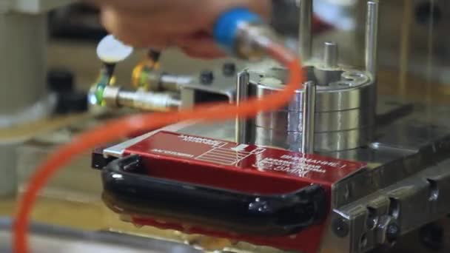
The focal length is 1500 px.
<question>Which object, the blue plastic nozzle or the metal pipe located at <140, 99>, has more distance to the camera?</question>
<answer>metal pipe</answer>
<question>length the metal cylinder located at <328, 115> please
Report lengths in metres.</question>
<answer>0.11</answer>
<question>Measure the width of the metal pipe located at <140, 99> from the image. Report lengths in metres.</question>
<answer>0.02</answer>
